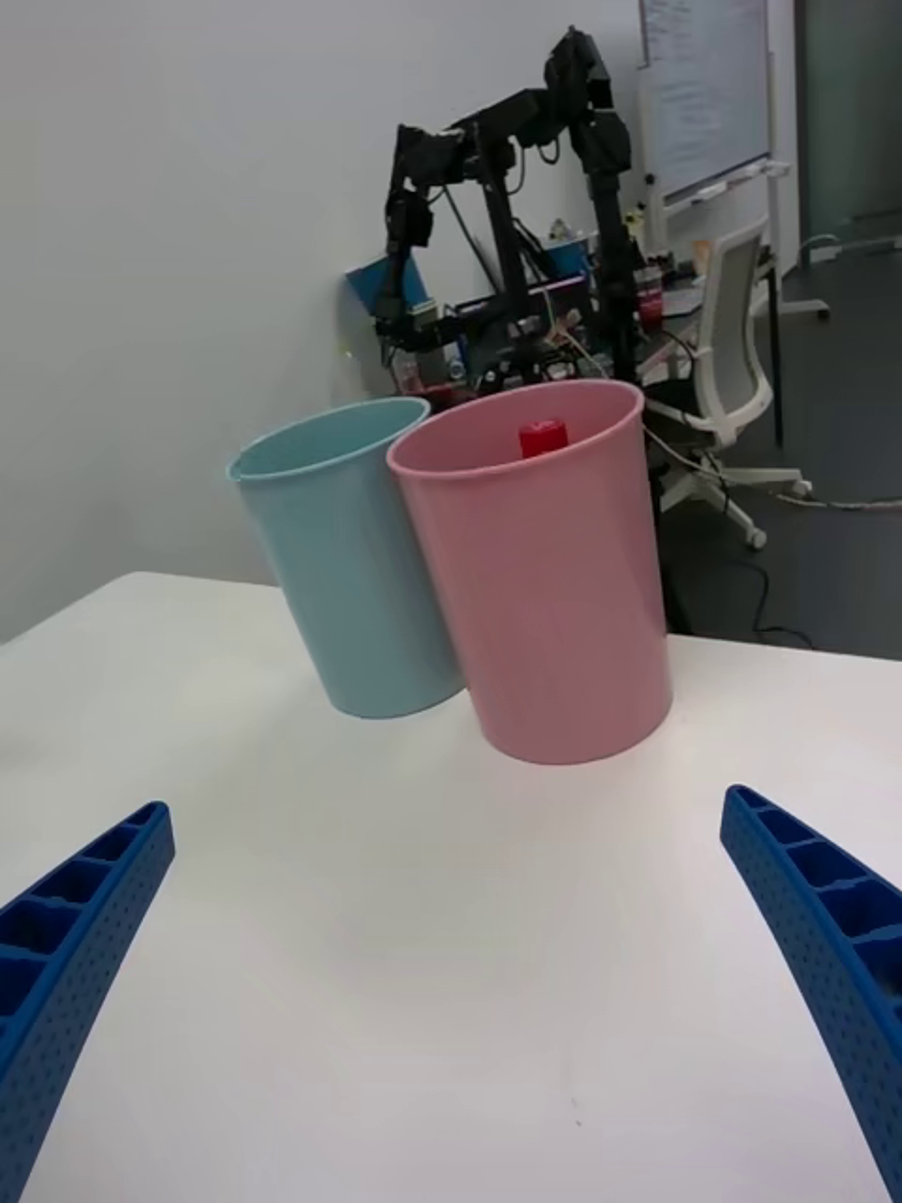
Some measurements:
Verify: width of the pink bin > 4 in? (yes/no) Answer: yes
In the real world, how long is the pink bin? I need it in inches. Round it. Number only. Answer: 10
